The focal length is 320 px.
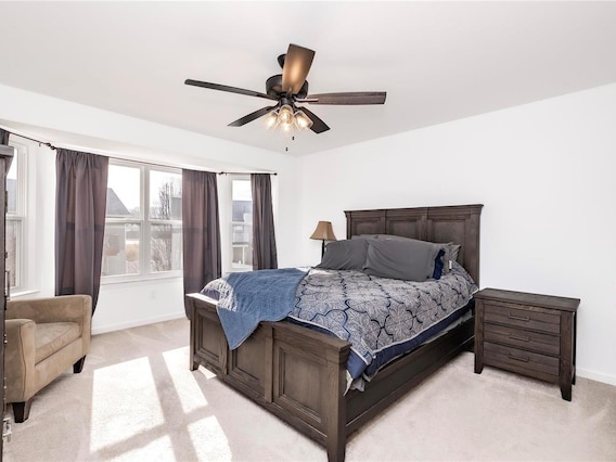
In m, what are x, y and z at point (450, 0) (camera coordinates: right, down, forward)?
(0.77, -1.24, 1.75)

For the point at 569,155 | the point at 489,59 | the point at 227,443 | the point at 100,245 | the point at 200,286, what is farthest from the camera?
the point at 200,286

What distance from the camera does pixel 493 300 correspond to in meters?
2.83

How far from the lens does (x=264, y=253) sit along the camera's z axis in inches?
191

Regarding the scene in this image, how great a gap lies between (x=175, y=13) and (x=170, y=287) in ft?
11.8

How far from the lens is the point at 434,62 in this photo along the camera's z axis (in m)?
2.38

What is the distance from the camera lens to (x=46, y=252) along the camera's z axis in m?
3.52

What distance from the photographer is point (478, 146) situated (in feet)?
11.4

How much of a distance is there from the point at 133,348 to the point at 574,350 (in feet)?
13.7

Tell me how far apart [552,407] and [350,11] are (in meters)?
2.97

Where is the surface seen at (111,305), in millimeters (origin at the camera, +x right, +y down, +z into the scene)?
(-2460, 926, 3974)

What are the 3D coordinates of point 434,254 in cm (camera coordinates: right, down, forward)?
(123, 23, 316)

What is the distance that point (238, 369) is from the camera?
2460 millimetres

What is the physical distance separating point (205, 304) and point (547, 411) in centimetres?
267

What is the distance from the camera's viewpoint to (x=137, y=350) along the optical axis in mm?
3300

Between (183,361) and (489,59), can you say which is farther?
(183,361)

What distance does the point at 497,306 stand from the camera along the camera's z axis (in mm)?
2826

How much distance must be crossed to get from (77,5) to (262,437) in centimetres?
272

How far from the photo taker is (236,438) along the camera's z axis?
6.38 ft

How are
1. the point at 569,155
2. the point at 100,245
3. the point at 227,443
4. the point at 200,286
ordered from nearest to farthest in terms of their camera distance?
the point at 227,443 → the point at 569,155 → the point at 100,245 → the point at 200,286

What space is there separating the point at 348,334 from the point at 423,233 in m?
2.35

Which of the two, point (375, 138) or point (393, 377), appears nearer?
point (393, 377)

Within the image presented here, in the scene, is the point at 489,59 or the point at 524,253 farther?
the point at 524,253
